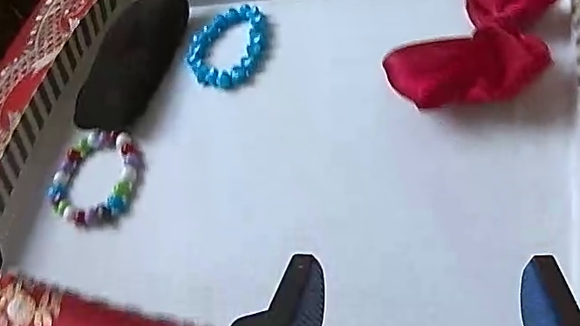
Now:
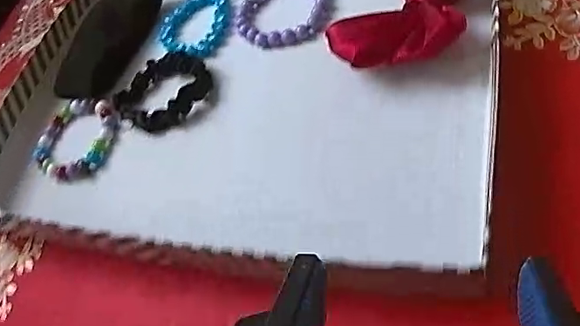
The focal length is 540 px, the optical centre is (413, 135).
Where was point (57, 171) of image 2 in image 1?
[74, 216]
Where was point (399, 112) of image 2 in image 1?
[473, 159]
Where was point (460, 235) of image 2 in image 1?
hidden
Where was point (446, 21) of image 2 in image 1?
[529, 54]
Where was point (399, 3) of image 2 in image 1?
[466, 27]
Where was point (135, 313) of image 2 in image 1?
out of view
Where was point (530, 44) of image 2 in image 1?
out of view
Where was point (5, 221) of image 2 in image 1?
[18, 277]
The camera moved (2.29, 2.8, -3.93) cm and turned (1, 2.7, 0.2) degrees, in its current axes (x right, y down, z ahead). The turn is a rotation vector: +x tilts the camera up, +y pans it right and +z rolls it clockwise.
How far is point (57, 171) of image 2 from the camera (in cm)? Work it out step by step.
Match in image 1: (74, 216)
Lens distortion: too large to triangulate
Depth by eye ≈ 28.9 cm
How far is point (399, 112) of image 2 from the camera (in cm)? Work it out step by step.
Match in image 1: (473, 159)
Lens distortion: small
With the camera's turn undone = (473, 159) rotated by (-1, -2.7, -0.2) degrees = (447, 168)
Disparity in y = 168 − 112 = 56 px
Pixels from centre = 168 − 135 = 33 px
Depth = (focal length × move down − pixels from centre × move ahead) ÷ disparity = (540 × 2.8 − 33 × (-3.93)) ÷ 56 = (1512 − (-129.69)) ÷ 56 = 1641.69 ÷ 56 = 29.3 cm
